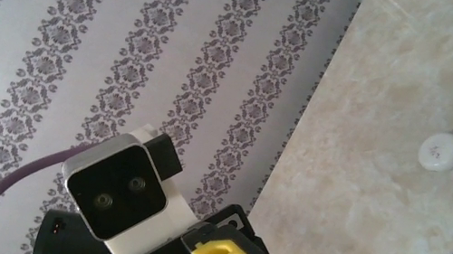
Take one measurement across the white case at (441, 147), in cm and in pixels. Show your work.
Actual size ≈ 4.6 cm
Endpoints: (441, 133), (441, 170)
Size in pixels = 170 - 133 = 37 px
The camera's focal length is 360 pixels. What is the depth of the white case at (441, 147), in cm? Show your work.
Depth = focal length * actual size / size in pixels = 360 * 4.6 / 37 = 44.8 cm
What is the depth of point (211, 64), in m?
0.725
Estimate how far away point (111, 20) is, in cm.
64.5
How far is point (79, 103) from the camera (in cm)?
65.7
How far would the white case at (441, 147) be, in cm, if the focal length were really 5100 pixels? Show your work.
Depth = focal length * actual size / size in pixels = 5100 * 4.6 / 37 = 634.1 cm
